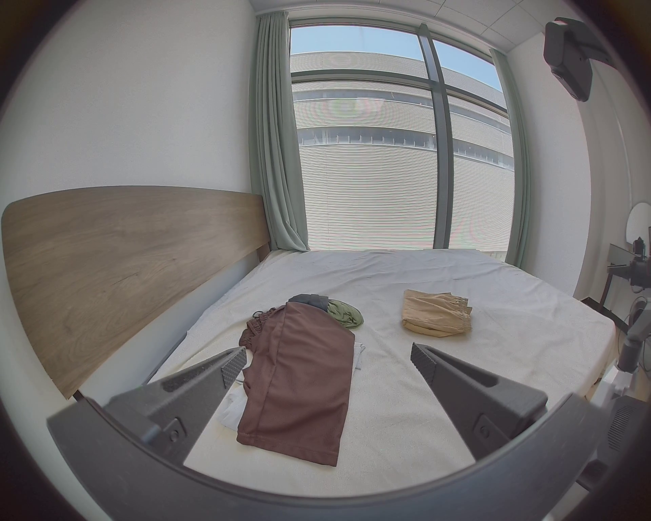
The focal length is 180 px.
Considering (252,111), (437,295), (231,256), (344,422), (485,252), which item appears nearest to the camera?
(344,422)

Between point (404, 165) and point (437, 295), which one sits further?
point (404, 165)

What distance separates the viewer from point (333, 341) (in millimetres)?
439

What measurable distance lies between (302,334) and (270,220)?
3.709 feet

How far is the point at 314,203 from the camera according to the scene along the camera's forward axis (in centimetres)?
144.8

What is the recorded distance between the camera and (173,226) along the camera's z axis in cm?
48.9

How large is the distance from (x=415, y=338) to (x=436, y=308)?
134 mm

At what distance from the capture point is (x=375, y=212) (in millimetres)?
1501

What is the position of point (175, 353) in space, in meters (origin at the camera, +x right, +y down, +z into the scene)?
(-0.433, 0.266, 0.374)

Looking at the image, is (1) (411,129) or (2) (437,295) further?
(1) (411,129)

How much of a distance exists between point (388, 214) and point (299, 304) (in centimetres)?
127.7

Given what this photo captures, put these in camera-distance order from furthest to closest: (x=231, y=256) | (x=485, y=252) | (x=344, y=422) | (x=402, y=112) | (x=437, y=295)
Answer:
(x=485, y=252) > (x=402, y=112) > (x=231, y=256) > (x=437, y=295) > (x=344, y=422)

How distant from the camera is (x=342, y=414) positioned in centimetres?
27.3

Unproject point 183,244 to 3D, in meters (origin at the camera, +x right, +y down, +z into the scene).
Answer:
(-0.524, -0.063, 0.538)

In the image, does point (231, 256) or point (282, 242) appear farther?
point (282, 242)

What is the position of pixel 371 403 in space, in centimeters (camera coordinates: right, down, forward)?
(9.6, 29.5, 29.6)

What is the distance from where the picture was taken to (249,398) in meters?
0.27

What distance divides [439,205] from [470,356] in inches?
60.78

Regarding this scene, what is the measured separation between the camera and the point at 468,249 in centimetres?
142.3

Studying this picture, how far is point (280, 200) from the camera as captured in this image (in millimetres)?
1298

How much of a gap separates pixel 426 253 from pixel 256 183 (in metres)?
1.48

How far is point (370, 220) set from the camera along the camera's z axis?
1519 mm

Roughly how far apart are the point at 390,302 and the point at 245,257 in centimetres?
89.1
